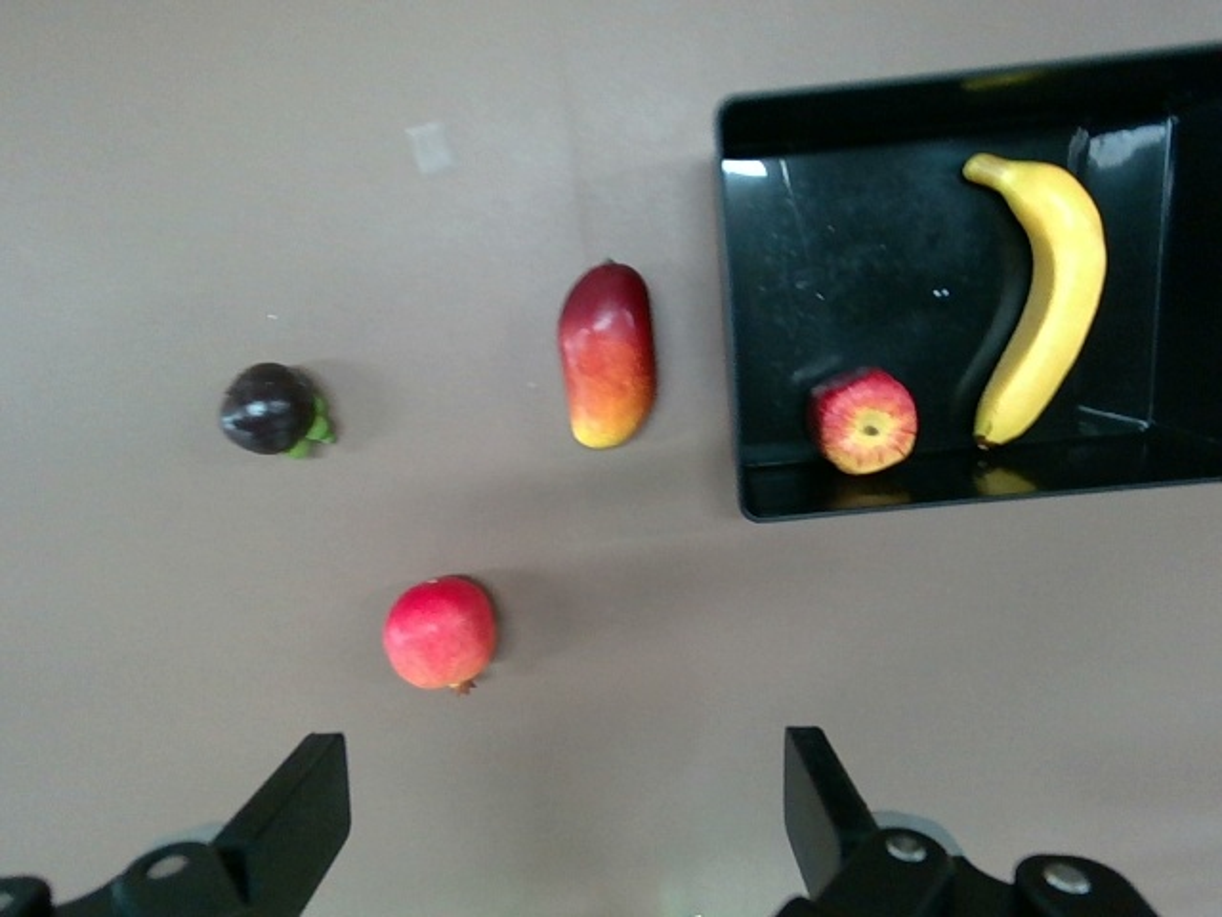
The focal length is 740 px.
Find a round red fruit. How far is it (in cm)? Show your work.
Pixel: (440, 633)
Opposite edges: (382, 634), (499, 634)
Apparent size = 499 − 382 = 117 px
Physical size ≈ 8.2 cm
Depth = focal length × physical size / apparent size = 740 × 8.2 / 117 = 51.9 cm
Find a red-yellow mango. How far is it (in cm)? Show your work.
Pixel: (608, 354)
Opposite edges: (597, 265), (618, 446)
Apparent size = √((618 − 597)² + (446 − 265)²) = 182 px
Physical size ≈ 11.8 cm
Depth = focal length × physical size / apparent size = 740 × 11.8 / 182 = 48.0 cm
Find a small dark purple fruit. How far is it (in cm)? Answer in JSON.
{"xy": [268, 409], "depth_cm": 48.6}
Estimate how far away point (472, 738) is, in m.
0.598
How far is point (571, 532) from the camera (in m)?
0.554
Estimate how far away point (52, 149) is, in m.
0.496
